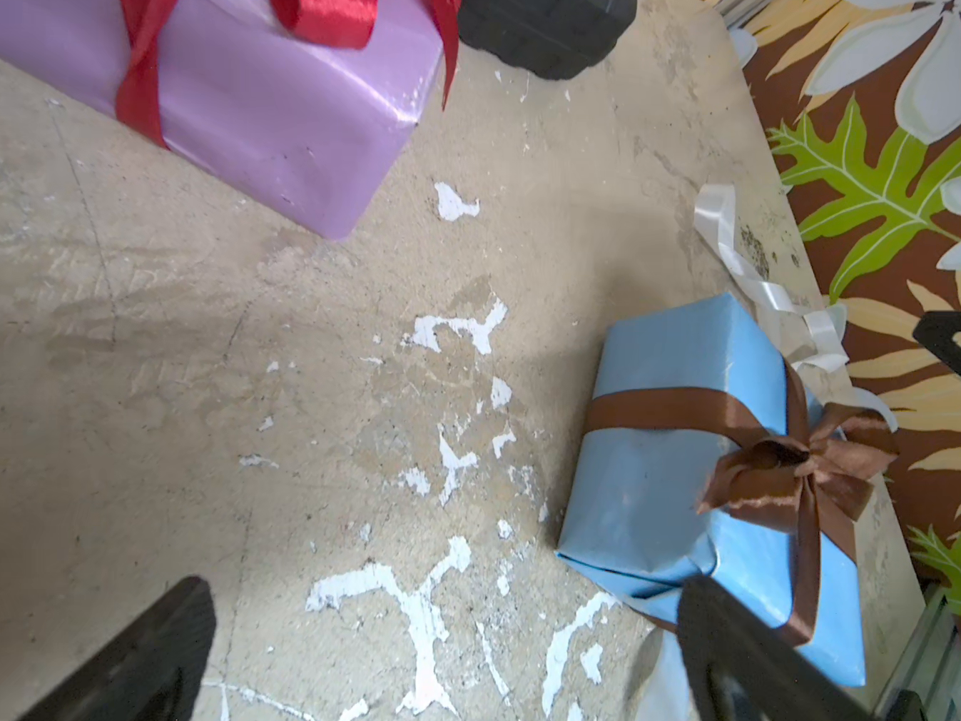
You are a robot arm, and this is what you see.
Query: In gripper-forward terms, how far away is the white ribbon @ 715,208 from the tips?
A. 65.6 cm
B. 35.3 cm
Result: B.
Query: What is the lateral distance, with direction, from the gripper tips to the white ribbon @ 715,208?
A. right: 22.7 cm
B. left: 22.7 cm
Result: A.
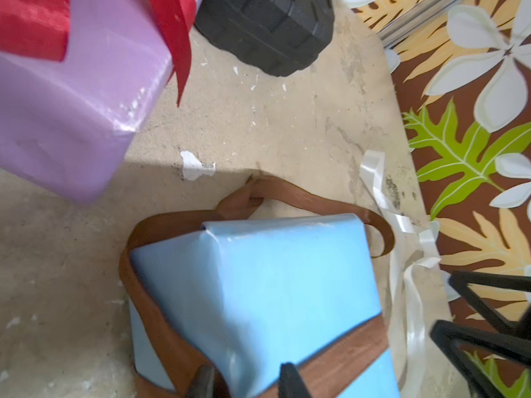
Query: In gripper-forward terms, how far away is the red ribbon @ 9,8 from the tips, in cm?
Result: 1.1 cm
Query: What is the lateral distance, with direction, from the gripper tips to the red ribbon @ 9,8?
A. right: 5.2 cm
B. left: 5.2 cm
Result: B.
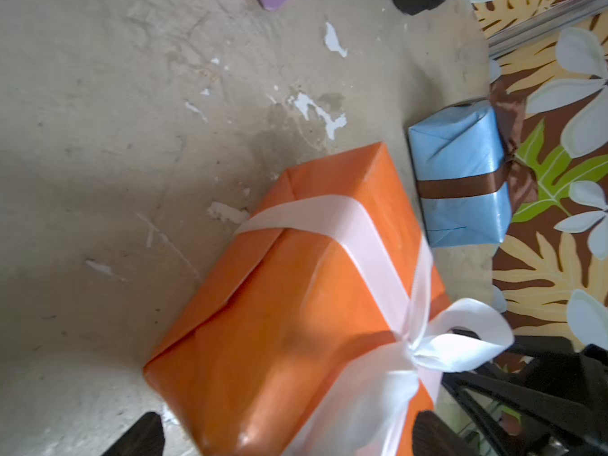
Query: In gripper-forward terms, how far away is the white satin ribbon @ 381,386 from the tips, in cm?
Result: 1.3 cm
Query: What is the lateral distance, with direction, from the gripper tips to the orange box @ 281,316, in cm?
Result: Left: 0.4 cm
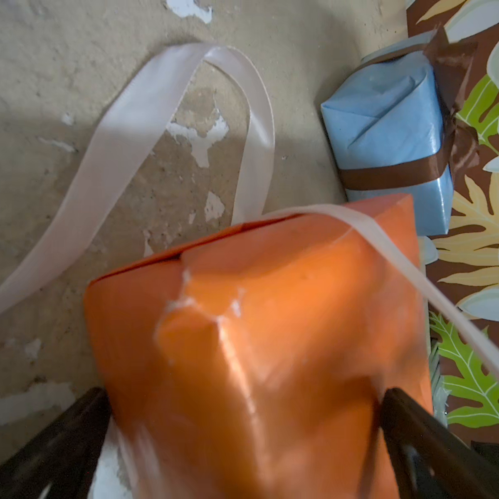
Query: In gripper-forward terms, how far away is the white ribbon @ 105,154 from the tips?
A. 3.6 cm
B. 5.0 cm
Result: B.
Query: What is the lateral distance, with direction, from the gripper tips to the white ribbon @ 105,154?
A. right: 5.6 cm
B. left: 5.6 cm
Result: B.
